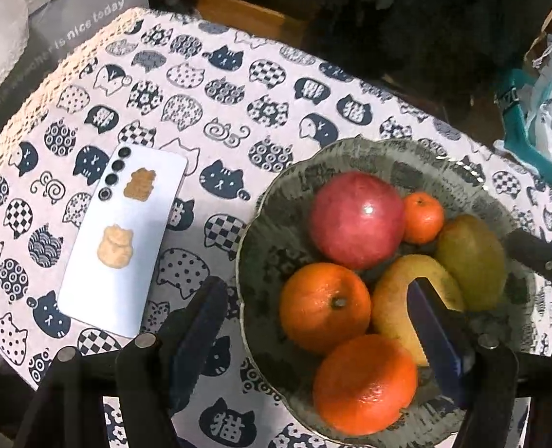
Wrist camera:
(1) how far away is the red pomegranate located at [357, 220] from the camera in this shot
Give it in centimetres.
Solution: Approx. 18.1 centimetres
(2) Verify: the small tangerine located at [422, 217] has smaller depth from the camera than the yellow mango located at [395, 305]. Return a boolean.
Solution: False
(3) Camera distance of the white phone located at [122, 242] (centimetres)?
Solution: Approx. 21.0 centimetres
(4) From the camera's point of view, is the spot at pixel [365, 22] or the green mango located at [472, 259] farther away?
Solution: The spot at pixel [365, 22]
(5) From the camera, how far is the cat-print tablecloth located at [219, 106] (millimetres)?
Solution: Approx. 276 millimetres
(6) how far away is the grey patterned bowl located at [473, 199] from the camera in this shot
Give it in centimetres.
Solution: Approx. 24.1 centimetres
